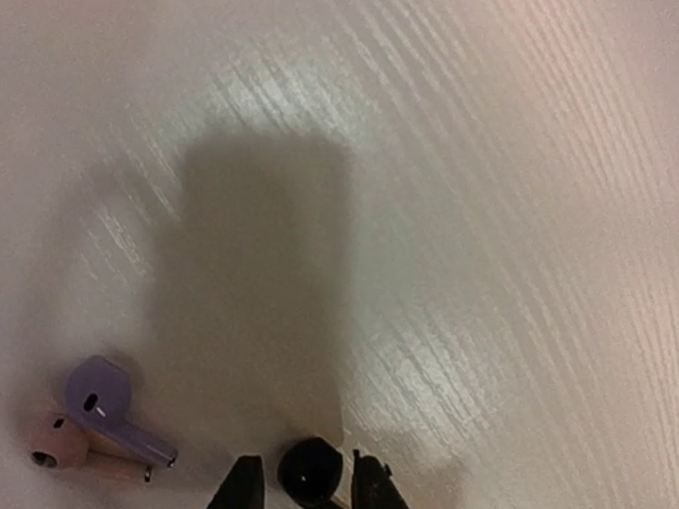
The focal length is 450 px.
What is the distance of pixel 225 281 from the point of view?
94 millimetres

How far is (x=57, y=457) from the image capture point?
0.081 m

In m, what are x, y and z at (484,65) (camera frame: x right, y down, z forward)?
(0.034, -0.043, 0.094)

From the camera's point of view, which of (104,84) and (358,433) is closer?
(104,84)

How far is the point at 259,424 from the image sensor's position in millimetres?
102

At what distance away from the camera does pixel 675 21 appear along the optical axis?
100mm

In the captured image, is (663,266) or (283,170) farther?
(663,266)

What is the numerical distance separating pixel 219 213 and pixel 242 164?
0.011 meters

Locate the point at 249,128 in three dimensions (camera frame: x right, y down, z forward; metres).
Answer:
(-0.018, -0.026, 0.090)

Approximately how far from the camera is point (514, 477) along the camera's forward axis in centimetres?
11.7

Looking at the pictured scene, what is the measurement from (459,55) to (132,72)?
72mm

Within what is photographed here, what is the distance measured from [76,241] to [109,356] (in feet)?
0.091

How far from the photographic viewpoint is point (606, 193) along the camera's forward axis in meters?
0.105

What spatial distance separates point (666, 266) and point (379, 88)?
0.101 meters

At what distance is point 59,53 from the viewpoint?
80mm

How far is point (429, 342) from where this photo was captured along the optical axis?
10.4cm

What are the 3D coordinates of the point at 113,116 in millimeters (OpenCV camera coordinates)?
(-48, -29, 84)

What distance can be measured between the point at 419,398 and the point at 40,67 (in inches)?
4.66

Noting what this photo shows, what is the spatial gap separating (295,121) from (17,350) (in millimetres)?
86

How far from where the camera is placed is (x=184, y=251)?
0.302 ft
